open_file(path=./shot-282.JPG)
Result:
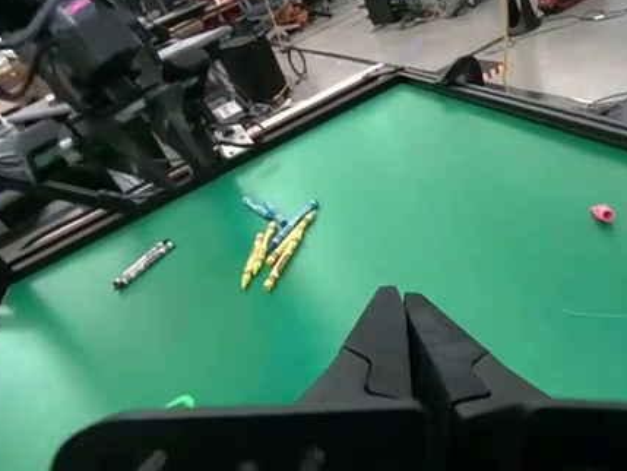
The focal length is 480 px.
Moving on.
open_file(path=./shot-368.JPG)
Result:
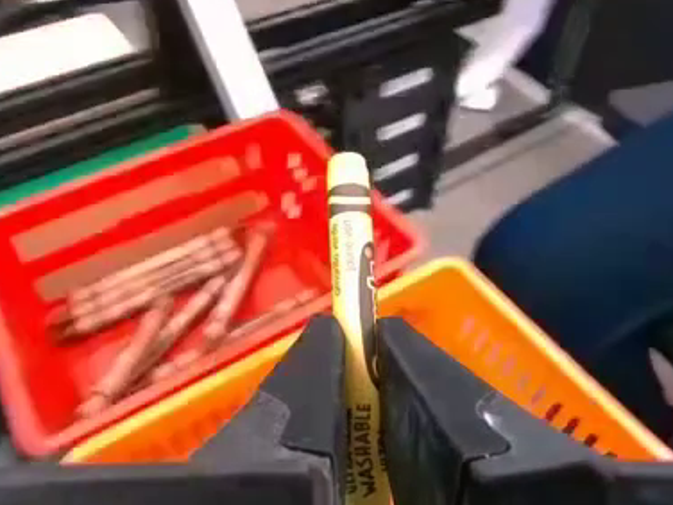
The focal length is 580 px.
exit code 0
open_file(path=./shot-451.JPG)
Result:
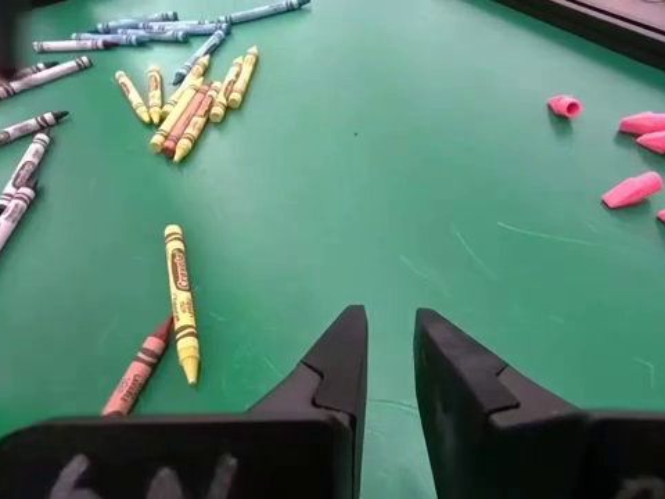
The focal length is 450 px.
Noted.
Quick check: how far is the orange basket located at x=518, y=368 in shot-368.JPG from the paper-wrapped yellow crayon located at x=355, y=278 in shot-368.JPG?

about 13.1cm

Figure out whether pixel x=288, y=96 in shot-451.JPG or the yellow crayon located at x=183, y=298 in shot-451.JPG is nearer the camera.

the yellow crayon located at x=183, y=298 in shot-451.JPG

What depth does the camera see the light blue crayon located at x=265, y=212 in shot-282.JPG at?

about 62.3cm

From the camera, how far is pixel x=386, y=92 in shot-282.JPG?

about 83.1cm

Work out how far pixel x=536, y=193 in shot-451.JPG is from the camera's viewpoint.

about 24.6cm

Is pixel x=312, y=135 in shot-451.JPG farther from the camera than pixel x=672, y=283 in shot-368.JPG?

no

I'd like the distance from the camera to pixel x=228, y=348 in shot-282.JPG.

about 43.4cm

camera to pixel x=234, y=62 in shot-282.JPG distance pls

about 346.8cm

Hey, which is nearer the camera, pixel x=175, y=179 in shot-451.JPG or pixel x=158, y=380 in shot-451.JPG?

pixel x=158, y=380 in shot-451.JPG

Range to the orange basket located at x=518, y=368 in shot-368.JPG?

about 21.3cm

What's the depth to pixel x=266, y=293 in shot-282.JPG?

about 48.0cm

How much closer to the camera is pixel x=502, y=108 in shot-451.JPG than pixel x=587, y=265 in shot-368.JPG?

12.5cm

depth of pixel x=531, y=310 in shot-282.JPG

about 32.8cm

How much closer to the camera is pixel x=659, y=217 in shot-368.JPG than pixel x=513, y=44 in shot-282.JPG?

292.9cm

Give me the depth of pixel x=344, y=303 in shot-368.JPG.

about 10.3cm

